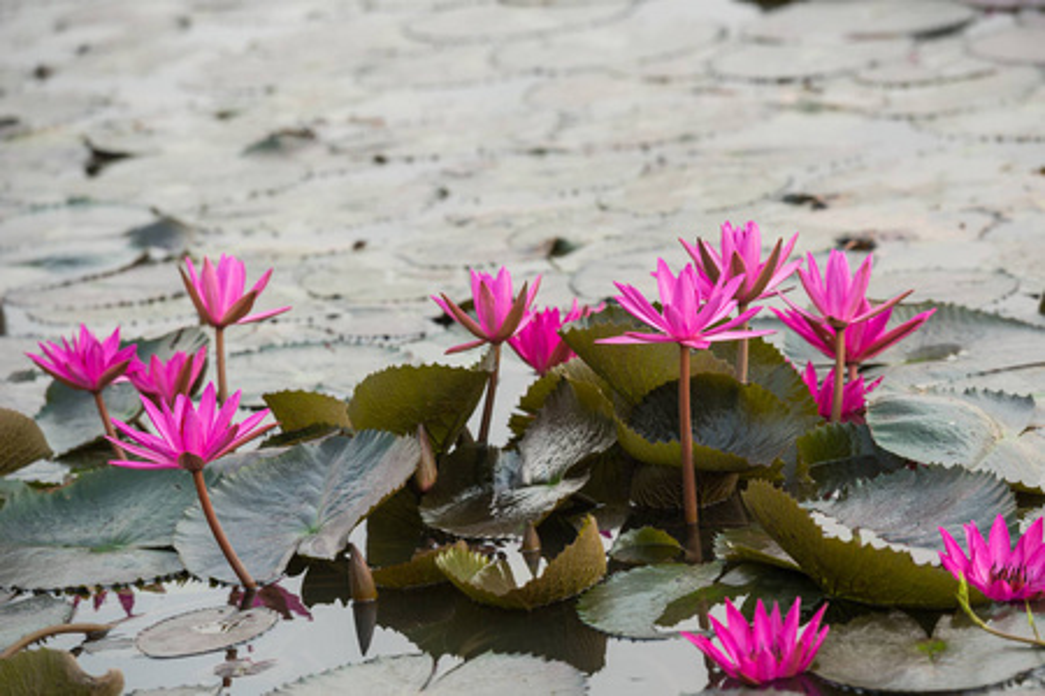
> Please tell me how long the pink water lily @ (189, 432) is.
Around 0.15 m
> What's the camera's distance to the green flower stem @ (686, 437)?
Around 2.05 m
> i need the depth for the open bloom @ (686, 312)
Around 1.96 m
